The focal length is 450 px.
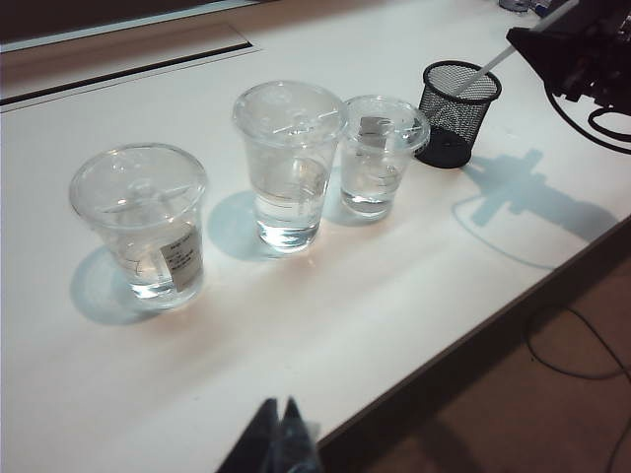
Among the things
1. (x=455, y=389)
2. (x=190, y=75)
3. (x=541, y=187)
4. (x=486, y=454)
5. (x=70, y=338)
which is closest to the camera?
(x=70, y=338)

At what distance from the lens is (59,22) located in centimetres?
67.0

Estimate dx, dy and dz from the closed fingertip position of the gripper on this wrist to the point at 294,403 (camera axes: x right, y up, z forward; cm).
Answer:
(-1.4, -9.4, 26.0)

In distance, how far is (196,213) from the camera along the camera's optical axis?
34.2 centimetres

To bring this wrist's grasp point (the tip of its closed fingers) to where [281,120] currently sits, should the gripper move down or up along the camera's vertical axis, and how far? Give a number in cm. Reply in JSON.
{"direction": "up", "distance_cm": 13.2}

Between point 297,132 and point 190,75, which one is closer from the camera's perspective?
point 297,132

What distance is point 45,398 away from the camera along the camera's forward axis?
342 mm

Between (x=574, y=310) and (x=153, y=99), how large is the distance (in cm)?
130.5

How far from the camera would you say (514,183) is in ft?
1.847

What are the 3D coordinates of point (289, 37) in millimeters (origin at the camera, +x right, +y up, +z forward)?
(-59, 341, 767)

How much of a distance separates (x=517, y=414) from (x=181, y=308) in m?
1.026

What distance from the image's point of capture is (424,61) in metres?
0.756

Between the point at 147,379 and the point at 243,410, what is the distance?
0.081 metres

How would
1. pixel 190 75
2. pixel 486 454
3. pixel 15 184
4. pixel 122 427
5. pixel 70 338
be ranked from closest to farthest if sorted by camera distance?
pixel 122 427
pixel 70 338
pixel 15 184
pixel 190 75
pixel 486 454

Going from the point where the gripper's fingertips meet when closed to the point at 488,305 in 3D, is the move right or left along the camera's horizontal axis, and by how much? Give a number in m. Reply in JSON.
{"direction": "right", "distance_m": 0.169}

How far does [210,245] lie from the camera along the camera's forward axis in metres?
0.454

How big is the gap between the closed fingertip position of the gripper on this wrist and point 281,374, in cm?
28.7

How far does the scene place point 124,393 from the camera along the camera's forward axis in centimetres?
35.0

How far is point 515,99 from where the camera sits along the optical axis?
0.700 metres

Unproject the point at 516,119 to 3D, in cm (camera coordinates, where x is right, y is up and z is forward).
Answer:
(28.3, 17.4, 66.3)

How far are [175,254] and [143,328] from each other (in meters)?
0.086

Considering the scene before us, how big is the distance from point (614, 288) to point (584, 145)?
101.9 cm

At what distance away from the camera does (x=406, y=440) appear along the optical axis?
1067 mm

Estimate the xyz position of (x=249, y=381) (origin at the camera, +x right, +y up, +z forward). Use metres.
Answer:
(-0.060, -0.117, 0.364)

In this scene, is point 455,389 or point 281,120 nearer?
point 281,120

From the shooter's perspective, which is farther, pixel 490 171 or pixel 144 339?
pixel 490 171

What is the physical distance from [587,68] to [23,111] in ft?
2.097
